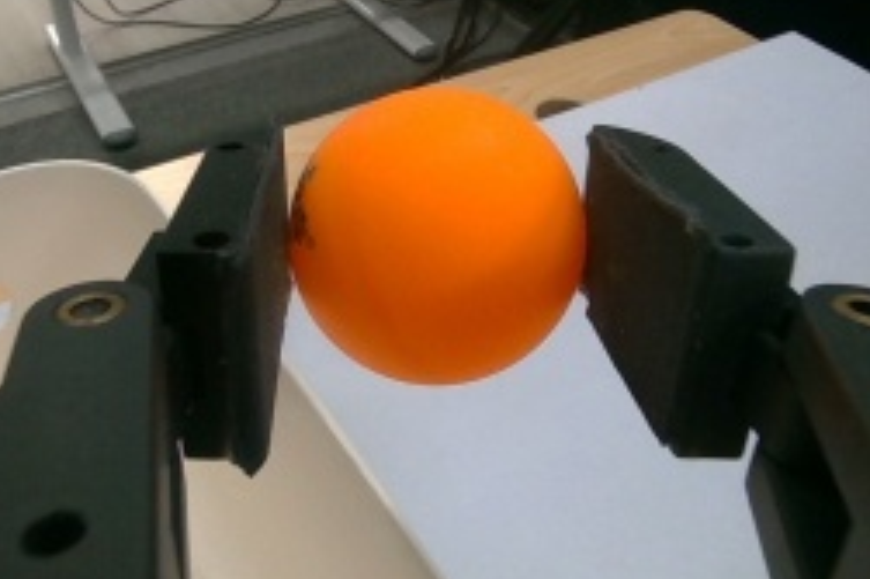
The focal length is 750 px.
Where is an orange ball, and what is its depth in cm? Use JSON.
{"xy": [441, 234], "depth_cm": 10.5}
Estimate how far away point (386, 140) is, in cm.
11.0
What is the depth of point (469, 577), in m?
0.296
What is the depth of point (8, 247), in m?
0.243
